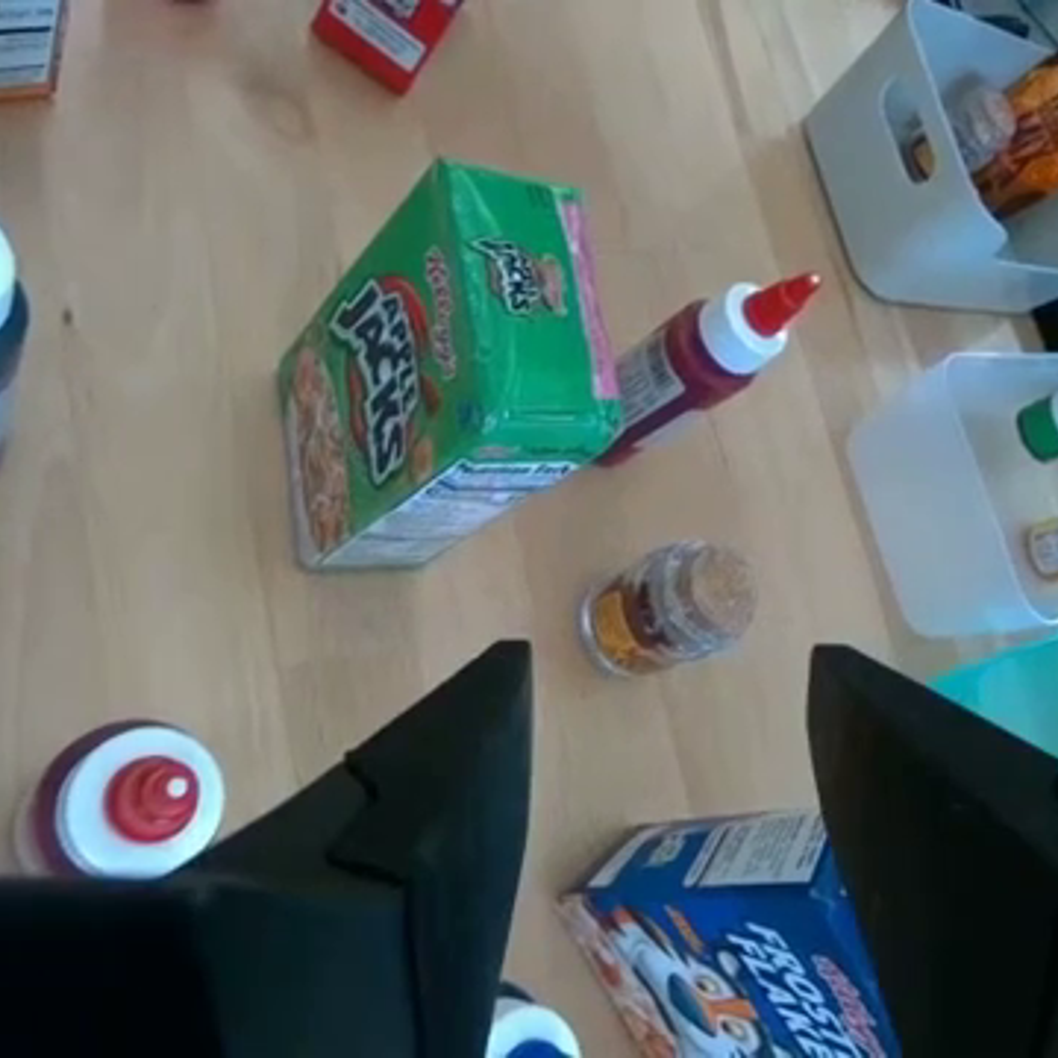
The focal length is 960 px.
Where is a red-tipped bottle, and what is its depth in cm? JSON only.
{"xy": [697, 362], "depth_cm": 32.0}
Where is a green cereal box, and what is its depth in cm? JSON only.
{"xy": [451, 368], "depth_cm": 22.4}
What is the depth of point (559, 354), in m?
0.222
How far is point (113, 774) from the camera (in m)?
0.170
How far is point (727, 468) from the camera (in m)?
0.422
